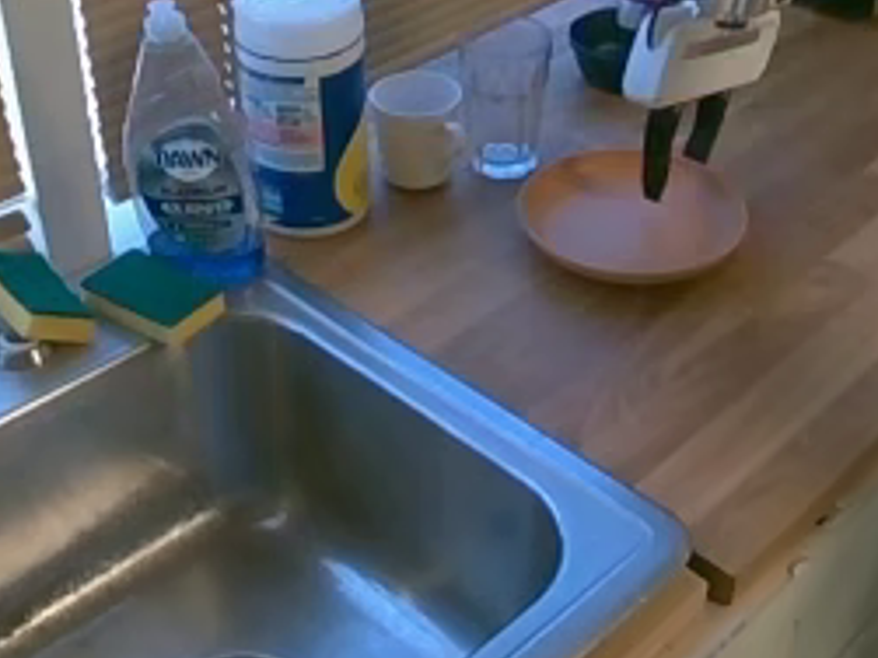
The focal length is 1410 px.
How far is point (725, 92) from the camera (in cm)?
124.4
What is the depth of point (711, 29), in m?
1.17
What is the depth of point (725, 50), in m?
1.20
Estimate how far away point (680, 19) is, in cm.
112.6
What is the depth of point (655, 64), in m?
1.13
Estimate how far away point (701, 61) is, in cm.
117.2
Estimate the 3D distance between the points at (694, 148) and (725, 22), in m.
0.14
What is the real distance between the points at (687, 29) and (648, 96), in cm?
6.2
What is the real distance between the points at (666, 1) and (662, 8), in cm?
0.6
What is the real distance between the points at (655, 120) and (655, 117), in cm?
0.3
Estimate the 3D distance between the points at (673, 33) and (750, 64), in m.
0.16
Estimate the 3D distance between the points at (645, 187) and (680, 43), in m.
0.15
